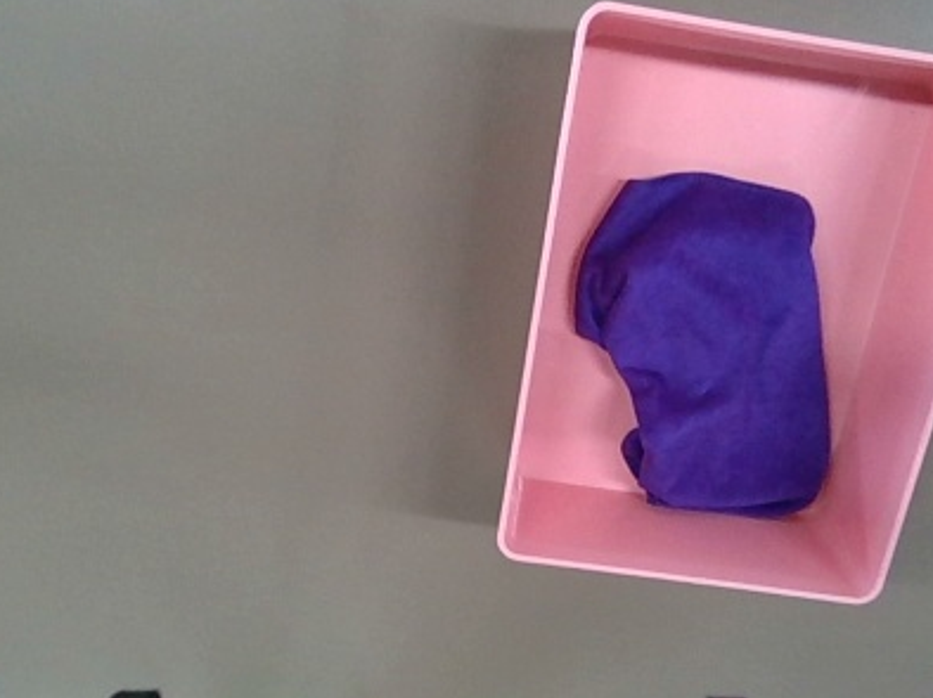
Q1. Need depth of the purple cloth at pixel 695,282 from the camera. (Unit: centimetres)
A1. 57.1 cm.

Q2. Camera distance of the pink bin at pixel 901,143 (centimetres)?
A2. 57.1 cm.

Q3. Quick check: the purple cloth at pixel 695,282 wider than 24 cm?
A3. No.

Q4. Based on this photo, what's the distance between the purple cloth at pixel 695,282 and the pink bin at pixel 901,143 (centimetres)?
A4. 15.7 cm.

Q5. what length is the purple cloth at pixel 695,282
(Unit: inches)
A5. 8.9 in.

